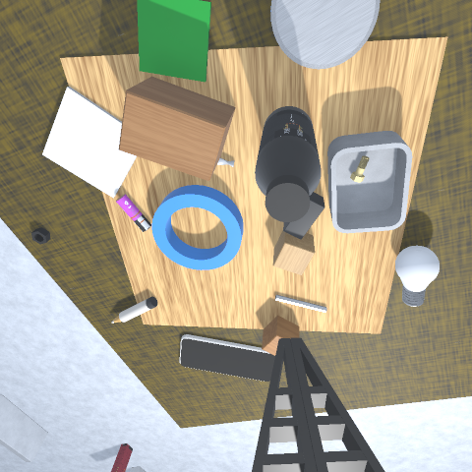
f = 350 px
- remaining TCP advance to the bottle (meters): 0.14
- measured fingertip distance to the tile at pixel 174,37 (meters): 0.31
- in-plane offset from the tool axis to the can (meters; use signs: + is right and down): 0.05, -0.11
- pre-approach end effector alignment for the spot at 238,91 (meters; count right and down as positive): -0.01, -0.05
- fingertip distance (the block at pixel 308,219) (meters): 0.27
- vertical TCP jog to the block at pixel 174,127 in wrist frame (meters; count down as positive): -0.03
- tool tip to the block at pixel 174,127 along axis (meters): 0.22
